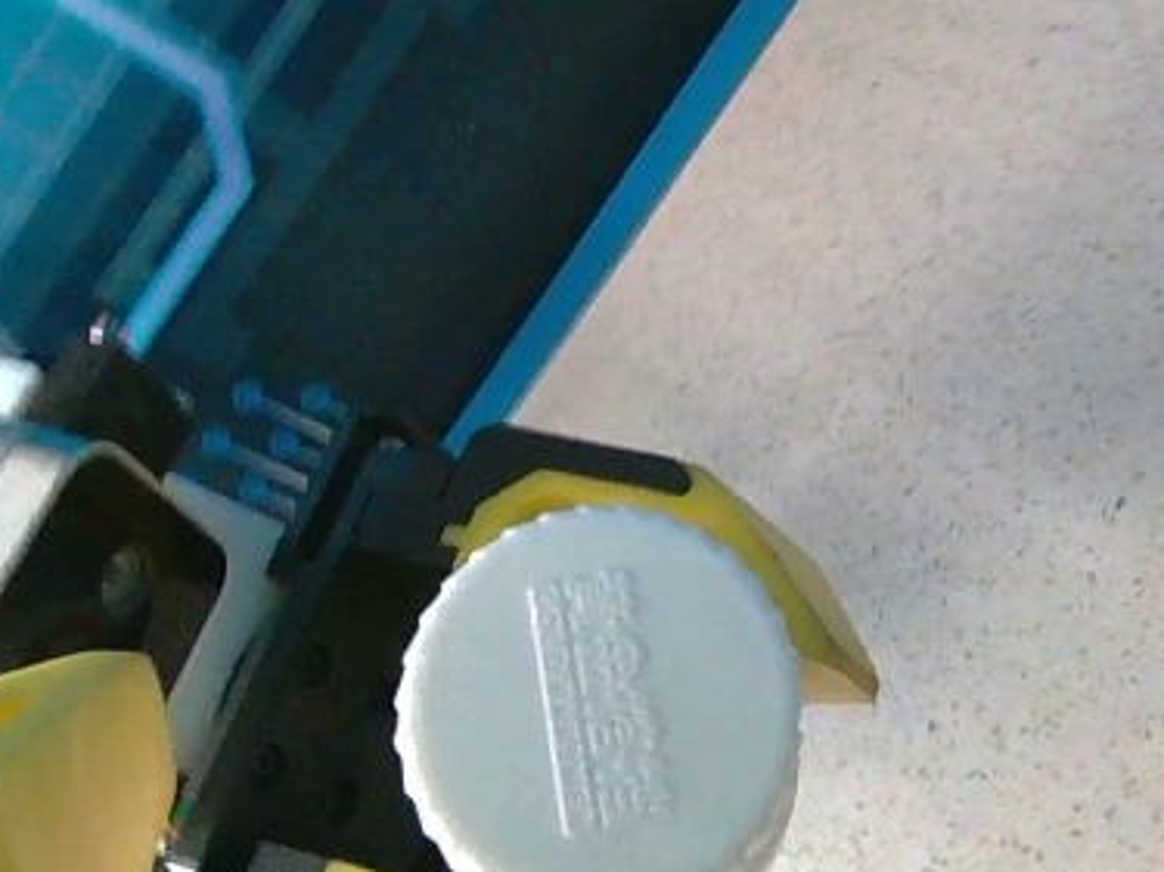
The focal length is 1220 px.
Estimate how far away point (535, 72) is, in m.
0.796
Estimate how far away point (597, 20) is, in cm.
80.4
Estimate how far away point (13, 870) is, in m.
0.073
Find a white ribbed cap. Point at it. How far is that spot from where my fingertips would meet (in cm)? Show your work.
Where the fingertips would meet: at (671, 712), depth ≈ 9.3 cm
White ribbed cap: at (597, 705), depth ≈ 12.1 cm
Forward = object depth − fingertip depth = 12.1 − 9.3 = 2.8 cm
Right of the fingertips ≈ -0.7 cm
Down from the fingertips ≈ 1.0 cm
Total distance = √(forward² + right² + down²) = √(2.8² + (-0.7)² + 1.0²) = 3.1 cm
